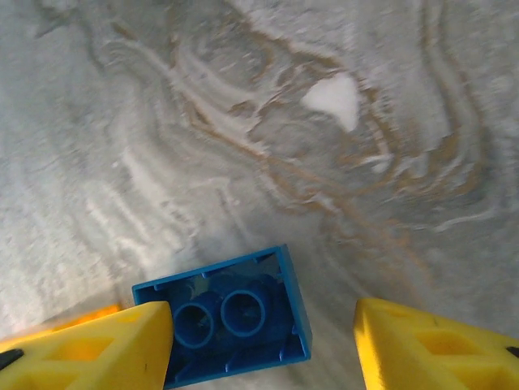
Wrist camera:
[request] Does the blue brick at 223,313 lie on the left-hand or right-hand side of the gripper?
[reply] left
